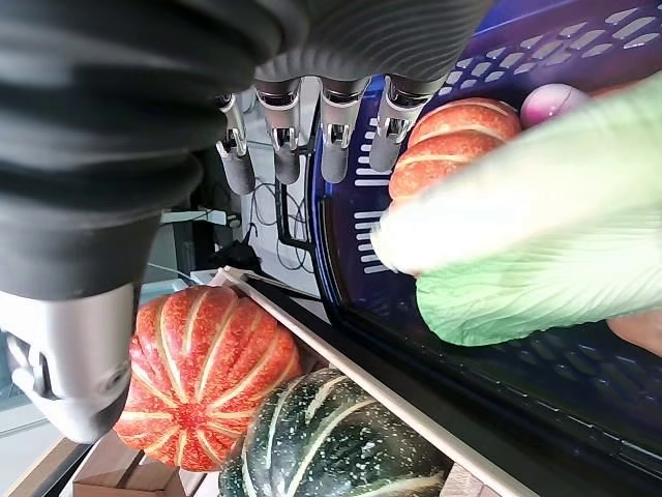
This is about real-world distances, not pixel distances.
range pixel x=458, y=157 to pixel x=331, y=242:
18.8 cm
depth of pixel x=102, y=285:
6.1 cm
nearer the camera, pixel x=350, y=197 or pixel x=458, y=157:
pixel x=458, y=157
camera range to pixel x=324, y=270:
43.2 cm
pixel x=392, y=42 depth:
7.6 cm
